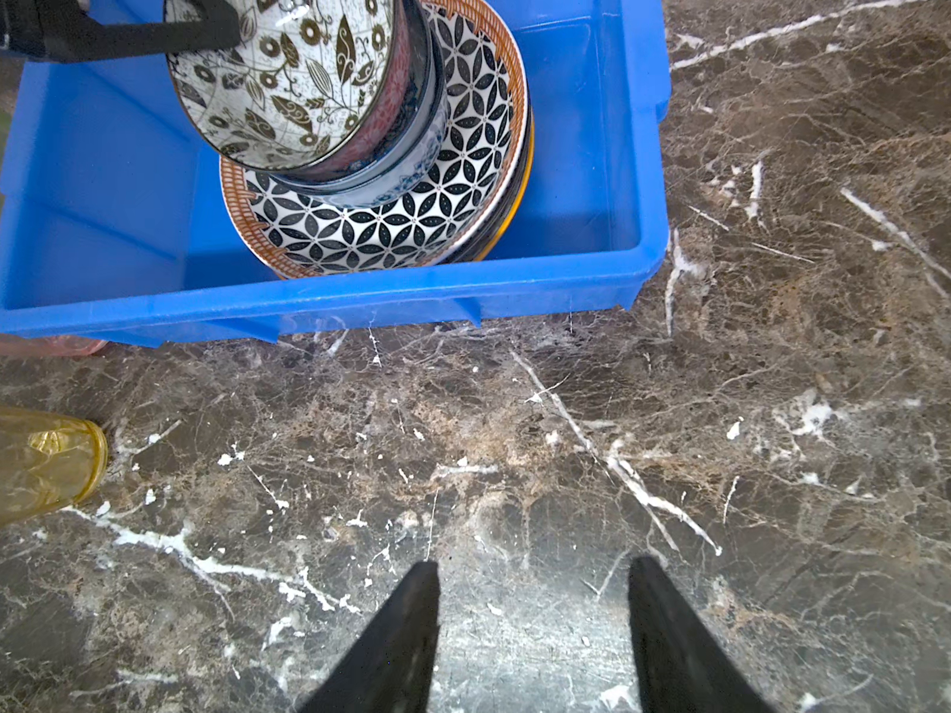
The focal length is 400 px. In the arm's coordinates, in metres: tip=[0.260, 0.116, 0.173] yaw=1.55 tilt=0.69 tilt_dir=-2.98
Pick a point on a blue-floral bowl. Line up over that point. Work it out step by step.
Blue-floral bowl: at (421, 155)
Spot straight below the gripper: (570, 494)
Error right in the image ≈ -0.072 m
Error up in the image ≈ 0.174 m
Image right, in the arm's axes = (cos(yaw), sin(yaw)) = (cos(1.55), sin(1.55)) = (0.021, 1.000)
Image up, in the arm's axes = (-sin(yaw), cos(yaw)) = (-1.000, 0.021)
Move = error right × image right + error up × image up = -0.072 × (0.021, 1.000) + 0.174 × (-1.000, 0.021) = (-0.176, -0.068) m
Goal = tip + move = (0.260, 0.116) + (-0.176, -0.068) = (0.084, 0.048) m
Distance to move = √((-0.176)² + (-0.068)²) = 0.189 m
Lined up before the move (within 0.02 m)? 0.189 ≥ 0.02, so no
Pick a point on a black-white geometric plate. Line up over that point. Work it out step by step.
Black-white geometric plate: at (366, 227)
Spot straight below the gripper: (570, 494)
Error right in the image ≈ -0.129 m
Error up in the image ≈ 0.163 m
Image right, in the arm's axes = (cos(yaw), sin(yaw)) = (cos(1.55), sin(1.55)) = (0.021, 1.000)
Image up, in the arm's axes = (-sin(yaw), cos(yaw)) = (-1.000, 0.021)
Move = error right × image right + error up × image up = -0.129 × (0.021, 1.000) + 0.163 × (-1.000, 0.021) = (-0.166, -0.126) m
Goal = tip + move = (0.260, 0.116) + (-0.166, -0.126) = (0.094, -0.010) m
Distance to move = √((-0.166)² + (-0.126)²) = 0.208 m
Lined up before the move (within 0.02 m)? 0.208 ≥ 0.02, so no
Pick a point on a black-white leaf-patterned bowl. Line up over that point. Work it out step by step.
Black-white leaf-patterned bowl: at (286, 81)
Spot straight below the gripper: (570, 494)
Error right in the image ≈ -0.146 m
Error up in the image ≈ 0.215 m
Image right, in the arm's axes = (cos(yaw), sin(yaw)) = (cos(1.55), sin(1.55)) = (0.021, 1.000)
Image up, in the arm's axes = (-sin(yaw), cos(yaw)) = (-1.000, 0.021)
Move = error right × image right + error up × image up = -0.146 × (0.021, 1.000) + 0.215 × (-1.000, 0.021) = (-0.218, -0.141) m
Goal = tip + move = (0.260, 0.116) + (-0.218, -0.141) = (0.042, -0.025) m
Distance to move = √((-0.218)² + (-0.141)²) = 0.260 m
Lined up before the move (within 0.02 m)? 0.260 ≥ 0.02, so no
